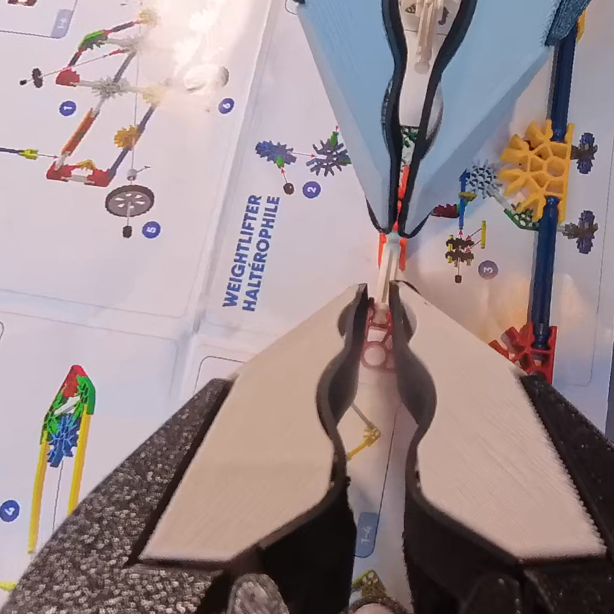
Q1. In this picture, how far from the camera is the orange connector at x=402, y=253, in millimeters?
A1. approx. 163 mm

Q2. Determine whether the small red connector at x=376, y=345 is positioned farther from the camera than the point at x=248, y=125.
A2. nope

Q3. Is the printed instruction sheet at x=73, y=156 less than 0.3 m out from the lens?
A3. yep

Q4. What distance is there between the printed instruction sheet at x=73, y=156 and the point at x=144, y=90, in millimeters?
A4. approx. 38 mm

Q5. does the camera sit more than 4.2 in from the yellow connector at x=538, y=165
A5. yep

